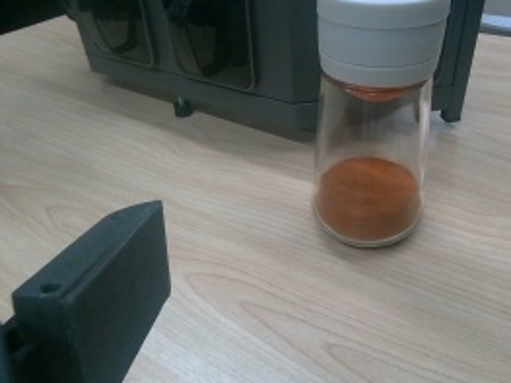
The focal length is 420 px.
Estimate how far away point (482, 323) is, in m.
0.178
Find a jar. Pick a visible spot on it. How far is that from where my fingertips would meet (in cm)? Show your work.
Where the fingertips would meet: at (338, 217), depth ~ 11.2 cm
Jar: at (383, 8), depth ~ 13.9 cm
Forward = object depth - fingertip depth = 13.9 - 11.2 = 2.7 cm
Right of the fingertips ~ 1.7 cm
Down from the fingertips ~ -6.7 cm
Distance = sqrt(forward**2 + right**2 + down**2) = sqrt(2.7**2 + 1.7**2 + (-6.7)**2) = 7.4 cm
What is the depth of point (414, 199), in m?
0.200
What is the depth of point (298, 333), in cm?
17.7
